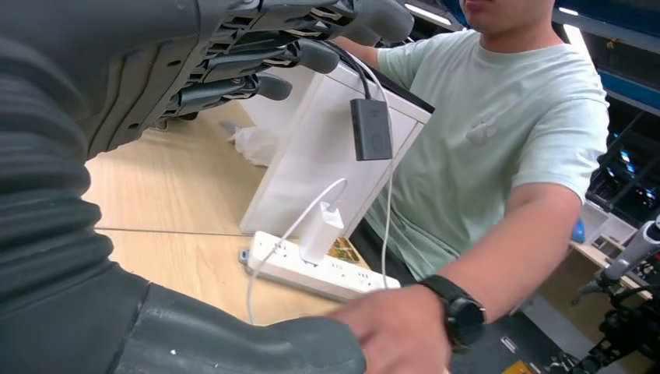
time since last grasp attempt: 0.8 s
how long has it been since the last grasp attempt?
0.8 s
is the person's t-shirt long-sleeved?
no, it has short sleeves.
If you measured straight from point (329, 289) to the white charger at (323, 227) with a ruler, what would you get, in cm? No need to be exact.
approx 9 cm
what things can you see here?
robot hand, person, watch, power strip, white charger, cables, black adapter, wooden table
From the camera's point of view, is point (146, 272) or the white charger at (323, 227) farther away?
I'd go with the white charger at (323, 227).
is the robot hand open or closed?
open, fingers extended
